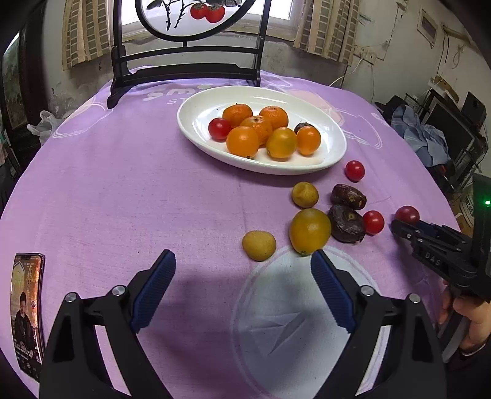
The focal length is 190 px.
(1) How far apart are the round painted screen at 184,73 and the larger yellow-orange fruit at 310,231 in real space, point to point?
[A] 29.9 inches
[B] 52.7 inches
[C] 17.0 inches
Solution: [C]
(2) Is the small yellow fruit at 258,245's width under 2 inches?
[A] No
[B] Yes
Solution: [B]
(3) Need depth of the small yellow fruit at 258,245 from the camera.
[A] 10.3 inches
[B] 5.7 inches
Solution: [B]
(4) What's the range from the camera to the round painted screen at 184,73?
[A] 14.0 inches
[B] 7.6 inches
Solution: [A]
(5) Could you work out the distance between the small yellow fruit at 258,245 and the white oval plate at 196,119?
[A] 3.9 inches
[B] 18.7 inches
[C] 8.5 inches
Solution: [C]
